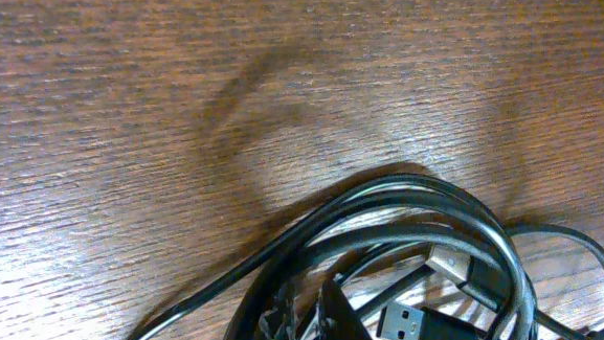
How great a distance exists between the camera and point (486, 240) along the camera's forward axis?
0.348ft

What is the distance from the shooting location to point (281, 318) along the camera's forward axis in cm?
7.1

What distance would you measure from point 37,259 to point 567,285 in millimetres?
188

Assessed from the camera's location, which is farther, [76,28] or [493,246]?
[493,246]

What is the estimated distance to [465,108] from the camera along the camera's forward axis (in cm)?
9.5

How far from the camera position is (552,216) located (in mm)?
122

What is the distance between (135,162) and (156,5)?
3.3 cm

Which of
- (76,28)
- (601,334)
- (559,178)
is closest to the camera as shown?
(76,28)

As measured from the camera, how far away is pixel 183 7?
69 mm

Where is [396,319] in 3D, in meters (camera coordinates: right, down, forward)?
(0.031, 0.050, 0.111)

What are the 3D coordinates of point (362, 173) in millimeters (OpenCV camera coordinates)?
(17, 1, 94)

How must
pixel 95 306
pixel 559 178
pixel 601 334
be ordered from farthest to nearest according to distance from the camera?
pixel 601 334 > pixel 559 178 > pixel 95 306

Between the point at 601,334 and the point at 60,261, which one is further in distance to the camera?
the point at 601,334

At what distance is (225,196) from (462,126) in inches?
2.72

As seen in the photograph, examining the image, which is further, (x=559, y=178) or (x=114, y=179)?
(x=559, y=178)

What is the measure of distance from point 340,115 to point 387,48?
2.0 centimetres

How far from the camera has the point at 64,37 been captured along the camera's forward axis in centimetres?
6.6

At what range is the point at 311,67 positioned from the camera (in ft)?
0.262

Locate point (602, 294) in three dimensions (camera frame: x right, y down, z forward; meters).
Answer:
(0.140, 0.058, 0.151)

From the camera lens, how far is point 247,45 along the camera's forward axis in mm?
75

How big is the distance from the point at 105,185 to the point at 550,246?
152mm

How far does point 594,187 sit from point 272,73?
0.420 ft

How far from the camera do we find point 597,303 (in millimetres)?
153
